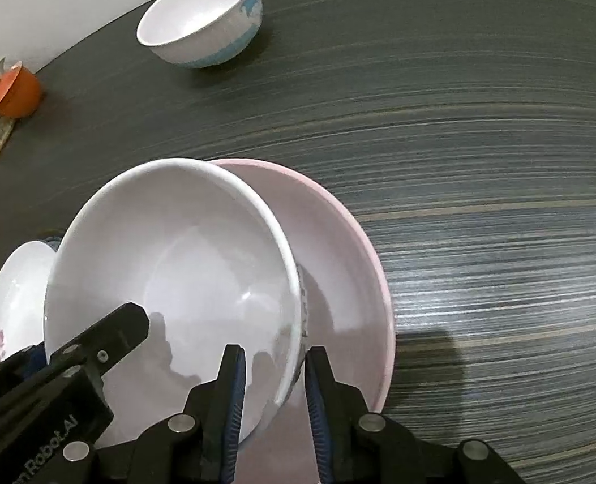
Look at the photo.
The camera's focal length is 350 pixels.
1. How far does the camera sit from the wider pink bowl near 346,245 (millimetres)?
The camera is 169 millimetres from the wider pink bowl near 346,245.
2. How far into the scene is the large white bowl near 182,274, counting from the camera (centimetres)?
It's roughly 17.2 centimetres from the lens.
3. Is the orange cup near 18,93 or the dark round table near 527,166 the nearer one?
It's the dark round table.
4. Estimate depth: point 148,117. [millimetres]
It's about 316 millimetres away.
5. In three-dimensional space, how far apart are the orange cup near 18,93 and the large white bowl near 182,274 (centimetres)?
My estimate is 49.5 centimetres.
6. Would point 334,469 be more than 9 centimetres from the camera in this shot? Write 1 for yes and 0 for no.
0
